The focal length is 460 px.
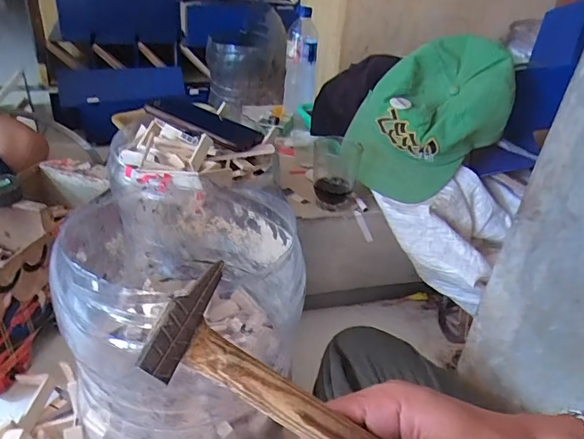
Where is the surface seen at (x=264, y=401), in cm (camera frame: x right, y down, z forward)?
(-1.4, 8.9, 22.6)

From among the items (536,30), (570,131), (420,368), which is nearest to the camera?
(570,131)

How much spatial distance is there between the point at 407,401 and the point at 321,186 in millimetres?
438

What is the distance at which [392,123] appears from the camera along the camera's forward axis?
0.65m

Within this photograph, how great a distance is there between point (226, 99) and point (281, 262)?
76.7 cm

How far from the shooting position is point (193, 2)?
1.23m

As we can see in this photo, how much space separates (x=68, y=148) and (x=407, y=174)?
87.6 centimetres

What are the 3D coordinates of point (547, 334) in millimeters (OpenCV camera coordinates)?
(287, 130, 519)

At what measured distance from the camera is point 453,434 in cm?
24.0

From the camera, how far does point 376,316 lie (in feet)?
2.62

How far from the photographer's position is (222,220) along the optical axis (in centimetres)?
58.2

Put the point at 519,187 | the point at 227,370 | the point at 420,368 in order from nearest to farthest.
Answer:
the point at 227,370 < the point at 420,368 < the point at 519,187

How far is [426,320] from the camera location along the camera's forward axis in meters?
0.80

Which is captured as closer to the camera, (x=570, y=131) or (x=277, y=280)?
(x=570, y=131)

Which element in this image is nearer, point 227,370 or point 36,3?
point 227,370

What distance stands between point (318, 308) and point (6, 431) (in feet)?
1.52

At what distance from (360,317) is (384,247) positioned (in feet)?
0.46

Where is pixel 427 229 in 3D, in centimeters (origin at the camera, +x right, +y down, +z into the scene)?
(19.4, 1.5, 66.0)

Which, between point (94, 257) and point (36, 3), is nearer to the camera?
point (94, 257)

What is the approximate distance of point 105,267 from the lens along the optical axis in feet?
1.76

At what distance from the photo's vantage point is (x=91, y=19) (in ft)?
4.21

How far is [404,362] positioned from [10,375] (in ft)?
1.69

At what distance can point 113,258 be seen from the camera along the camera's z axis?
54.3 cm
